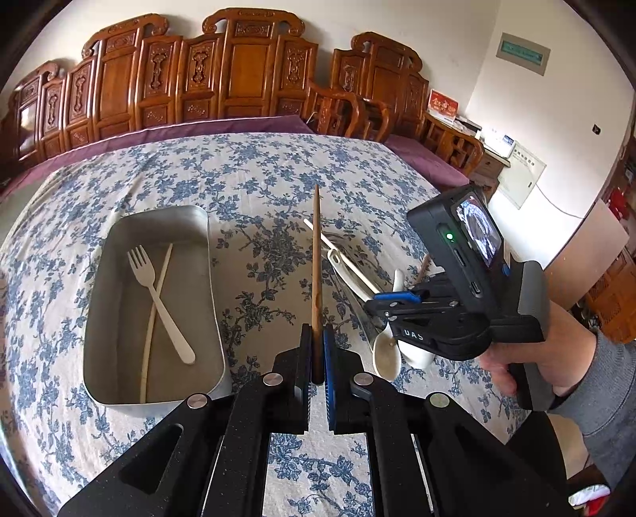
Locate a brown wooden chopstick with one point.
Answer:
(316, 255)

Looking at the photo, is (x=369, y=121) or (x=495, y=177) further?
(x=495, y=177)

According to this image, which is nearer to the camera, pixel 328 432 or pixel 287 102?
pixel 328 432

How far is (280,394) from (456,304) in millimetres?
140

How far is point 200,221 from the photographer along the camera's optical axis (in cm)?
25.1

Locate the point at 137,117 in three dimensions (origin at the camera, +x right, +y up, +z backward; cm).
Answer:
(-87.9, 75.0, -76.8)

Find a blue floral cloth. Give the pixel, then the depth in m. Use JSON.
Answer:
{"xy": [258, 167], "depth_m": 0.435}

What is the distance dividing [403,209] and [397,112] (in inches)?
48.86

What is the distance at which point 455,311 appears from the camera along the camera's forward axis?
15.1 centimetres

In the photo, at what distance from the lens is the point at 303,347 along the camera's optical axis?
0.101 meters

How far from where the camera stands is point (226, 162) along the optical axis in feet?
1.418

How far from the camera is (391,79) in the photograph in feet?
3.613

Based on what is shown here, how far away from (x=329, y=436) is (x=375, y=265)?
8.55 inches

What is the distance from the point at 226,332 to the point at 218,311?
0.024 m

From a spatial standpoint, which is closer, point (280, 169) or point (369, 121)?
point (280, 169)

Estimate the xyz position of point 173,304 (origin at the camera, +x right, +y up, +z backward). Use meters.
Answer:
(-0.148, -0.034, -0.218)

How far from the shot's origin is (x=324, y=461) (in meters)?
0.156

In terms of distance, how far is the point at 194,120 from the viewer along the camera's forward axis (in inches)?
36.34

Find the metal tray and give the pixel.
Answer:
(119,382)

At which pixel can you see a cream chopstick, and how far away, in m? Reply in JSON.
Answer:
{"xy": [153, 314], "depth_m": 0.202}

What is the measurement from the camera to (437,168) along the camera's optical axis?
3.200ft
